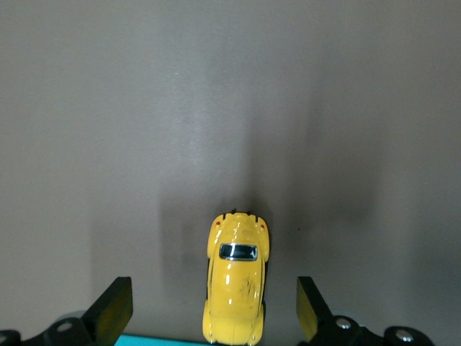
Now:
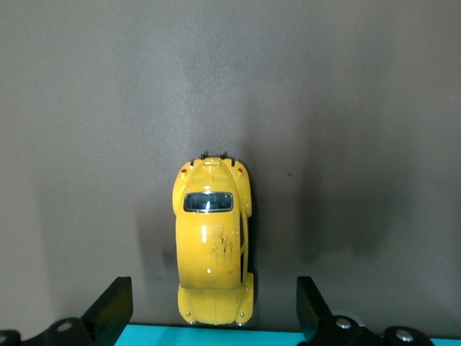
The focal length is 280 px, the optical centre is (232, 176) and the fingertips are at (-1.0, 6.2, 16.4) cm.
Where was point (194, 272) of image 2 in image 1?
[222, 305]
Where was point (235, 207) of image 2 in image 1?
[258, 257]
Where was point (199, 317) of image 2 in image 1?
[219, 338]
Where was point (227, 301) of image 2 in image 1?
[243, 327]
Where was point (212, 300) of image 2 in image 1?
[232, 326]
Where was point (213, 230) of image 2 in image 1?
[242, 275]
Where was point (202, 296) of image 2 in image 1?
[224, 322]
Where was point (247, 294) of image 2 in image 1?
[258, 321]
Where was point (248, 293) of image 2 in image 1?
[260, 321]
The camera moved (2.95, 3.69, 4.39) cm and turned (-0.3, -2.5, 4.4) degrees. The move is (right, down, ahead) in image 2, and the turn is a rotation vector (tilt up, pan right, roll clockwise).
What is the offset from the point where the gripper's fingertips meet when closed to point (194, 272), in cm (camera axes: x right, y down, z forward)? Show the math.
In image 1: (222, 305)
Lens distortion: small
Corrected for the turn = (222, 305) rotated by (0.3, 2.5, -4.4) degrees = (244, 303)
Disparity in x = 244 - 194 = 50 px
Pixels from centre = 244 - 232 = 12 px
Depth = (focal length * move right - pixels from centre * move ahead) / disparity = (280 * 2.95 - 12 * 4.39) / 50 = (826 - 52.68) / 50 = 773.32 / 50 = 15.5 cm
Right of the camera = (x - centre x) * depth / focal length = (194 - 232) * 15.5 / 280 = -2.1 cm
Down from the camera = (y - centre y) * depth / focal length = (272 - 176) * 15.5 / 280 = 5.3 cm
Offset = (right, down, depth) - fingertips = (-2.1, 5.3, 15.5) - (-1.0, 6.2, 16.4) = (-1.1, -0.9, -0.9) cm
Would the fingertips close on that exact spot? yes
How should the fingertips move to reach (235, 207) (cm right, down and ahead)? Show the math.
In image 1: (258, 257)
Lens distortion: small
Corrected for the turn = (258, 257) rotated by (0.3, 2.5, -4.4) degrees = (276, 253)
Disparity in y = 253 - 207 = 46 px
Pixels from centre = 253 - 176 = 77 px
Depth = (focal length * move down - pixels from centre * move ahead) / disparity = (280 * 3.69 - 77 * 4.39) / 46 = (1033.2 - 338.03) / 46 = 695.17 / 46 = 15.1 cm
Right of the camera = (x - centre x) * depth / focal length = (235 - 232) * 15.1 / 280 = 0.2 cm
Down from the camera = (y - centre y) * depth / focal length = (207 - 176) * 15.1 / 280 = 1.7 cm
Offset = (right, down, depth) - fingertips = (0.2, 1.7, 15.1) - (-1.0, 6.2, 16.4) = (1.2, -4.5, -1.3) cm
Would the fingertips close on that exact spot? no
